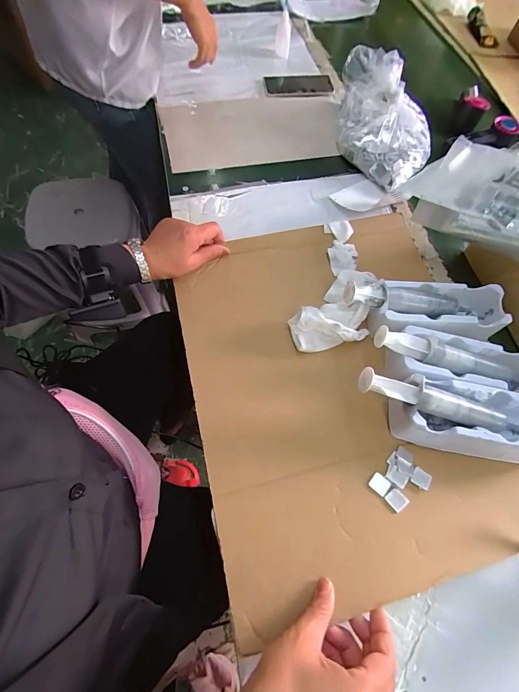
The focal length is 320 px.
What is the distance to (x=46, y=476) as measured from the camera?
0.702 ft

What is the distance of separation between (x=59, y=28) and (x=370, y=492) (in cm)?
90.3

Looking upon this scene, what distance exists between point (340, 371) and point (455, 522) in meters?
0.216

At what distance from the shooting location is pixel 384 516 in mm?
362

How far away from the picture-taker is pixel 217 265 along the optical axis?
523 millimetres

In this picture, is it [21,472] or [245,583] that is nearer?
[21,472]

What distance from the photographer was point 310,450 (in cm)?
40.8

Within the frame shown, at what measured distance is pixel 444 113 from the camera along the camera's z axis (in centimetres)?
82.4

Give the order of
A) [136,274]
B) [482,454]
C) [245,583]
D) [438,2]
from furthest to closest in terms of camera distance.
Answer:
[438,2] > [136,274] > [482,454] > [245,583]

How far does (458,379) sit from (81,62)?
849 millimetres

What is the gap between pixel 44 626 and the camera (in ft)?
0.586

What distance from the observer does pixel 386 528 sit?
0.354m

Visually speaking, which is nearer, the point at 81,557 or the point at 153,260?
the point at 81,557

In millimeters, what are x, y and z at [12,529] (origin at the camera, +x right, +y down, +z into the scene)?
(-141, 105, 186)

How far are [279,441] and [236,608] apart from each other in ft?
0.565

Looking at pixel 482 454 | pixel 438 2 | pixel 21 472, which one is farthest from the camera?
pixel 438 2

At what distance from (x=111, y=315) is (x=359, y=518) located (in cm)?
41.6

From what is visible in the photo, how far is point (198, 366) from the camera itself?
441 mm

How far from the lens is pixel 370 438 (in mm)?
417

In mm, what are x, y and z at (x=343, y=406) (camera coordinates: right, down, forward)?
(115, 81, 440)

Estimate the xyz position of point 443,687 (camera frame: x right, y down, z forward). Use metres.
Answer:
(0.183, 0.339, 0.322)

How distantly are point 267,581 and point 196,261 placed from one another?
1.378 feet

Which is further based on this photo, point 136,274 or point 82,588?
point 136,274
